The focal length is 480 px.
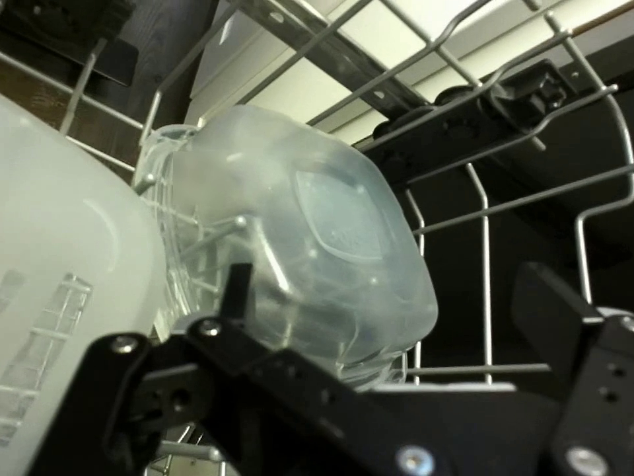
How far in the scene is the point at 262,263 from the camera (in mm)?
206

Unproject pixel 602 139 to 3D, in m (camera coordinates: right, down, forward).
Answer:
(0.166, -0.058, 0.290)

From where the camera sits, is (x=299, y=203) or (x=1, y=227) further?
(x=299, y=203)

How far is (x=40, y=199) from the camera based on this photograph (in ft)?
0.477

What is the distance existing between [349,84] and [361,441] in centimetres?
25.3

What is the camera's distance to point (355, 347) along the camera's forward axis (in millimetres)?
233

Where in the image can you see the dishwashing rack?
(487,290)

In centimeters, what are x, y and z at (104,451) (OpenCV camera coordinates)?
(-3.5, 3.5, 7.8)

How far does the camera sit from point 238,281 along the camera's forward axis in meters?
0.141

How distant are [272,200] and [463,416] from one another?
151 mm

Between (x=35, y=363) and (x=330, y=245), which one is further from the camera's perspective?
(x=330, y=245)

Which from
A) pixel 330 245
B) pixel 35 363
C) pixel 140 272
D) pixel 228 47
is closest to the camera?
pixel 35 363

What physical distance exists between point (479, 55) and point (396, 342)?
20.9cm

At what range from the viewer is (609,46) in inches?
10.69

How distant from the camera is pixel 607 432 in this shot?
0.076 metres

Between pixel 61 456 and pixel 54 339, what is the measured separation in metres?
0.063

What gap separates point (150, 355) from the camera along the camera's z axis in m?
0.109

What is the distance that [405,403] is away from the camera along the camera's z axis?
9.3 cm
